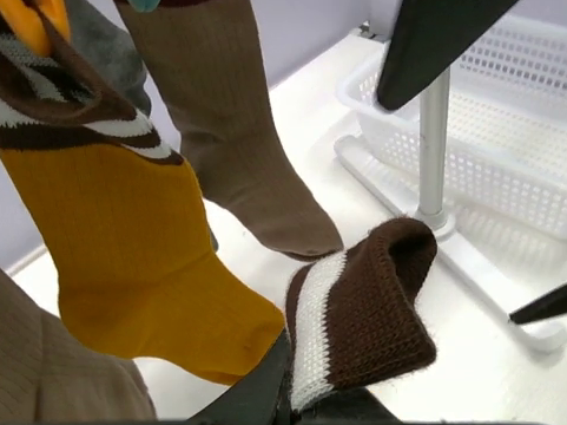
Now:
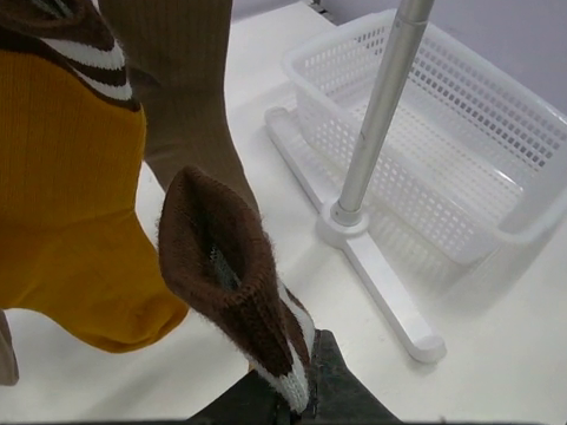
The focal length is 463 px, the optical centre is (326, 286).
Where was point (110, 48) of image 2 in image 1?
[134, 117]
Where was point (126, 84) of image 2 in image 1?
[163, 143]
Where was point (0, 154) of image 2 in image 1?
[95, 230]
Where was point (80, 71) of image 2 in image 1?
[125, 144]
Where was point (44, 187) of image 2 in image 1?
[134, 250]
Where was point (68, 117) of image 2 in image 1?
[136, 185]
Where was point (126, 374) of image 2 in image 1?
hidden
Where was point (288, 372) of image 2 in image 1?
on the gripper
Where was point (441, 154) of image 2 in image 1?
[522, 133]
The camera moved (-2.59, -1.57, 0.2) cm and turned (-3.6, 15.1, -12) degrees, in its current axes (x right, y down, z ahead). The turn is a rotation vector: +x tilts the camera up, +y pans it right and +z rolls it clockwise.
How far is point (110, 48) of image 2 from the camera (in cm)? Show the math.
Same point in image 1: (134, 117)
Lens distortion: small
Corrected for the turn = (134, 117) rotated by (3.6, -15.1, 12) degrees = (15, -4)
Shift in x = 15 - 110 = -95 px
Pixels from centre = 15 - 326 = -311 px
Depth = (focal length · move right - pixels from centre · move ahead) / shift = (463 · (-2.59) - (-311) · 0.2) / (-95) = (-1199.17 - (-62.2)) / (-95) = -1136.97 / (-95) = 12.0 cm
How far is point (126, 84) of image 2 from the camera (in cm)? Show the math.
Same point in image 1: (163, 143)
Lens distortion: small
Corrected for the turn = (163, 143) rotated by (3.6, -15.1, 12) degrees = (47, 38)
Shift in x = 47 - 126 = -79 px
Pixels from centre = 47 - 326 = -279 px
Depth = (focal length · move right - pixels from centre · move ahead) / shift = (463 · (-2.59) - (-279) · 0.2) / (-79) = (-1199.17 - (-55.8)) / (-79) = -1143.37 / (-79) = 14.5 cm
